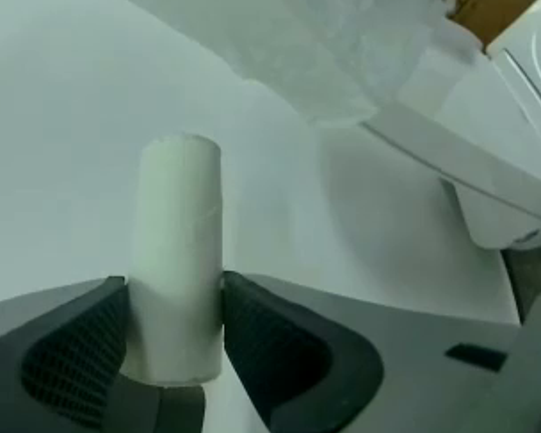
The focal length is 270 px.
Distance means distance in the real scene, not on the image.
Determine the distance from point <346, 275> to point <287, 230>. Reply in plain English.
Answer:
Around 0.084 meters.
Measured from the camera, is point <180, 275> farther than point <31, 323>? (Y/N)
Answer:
Y.
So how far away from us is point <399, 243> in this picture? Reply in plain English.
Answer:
Maybe 0.366 meters.
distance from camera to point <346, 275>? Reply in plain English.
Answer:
It's about 0.311 meters away.
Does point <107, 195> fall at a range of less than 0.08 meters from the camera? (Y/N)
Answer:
N.
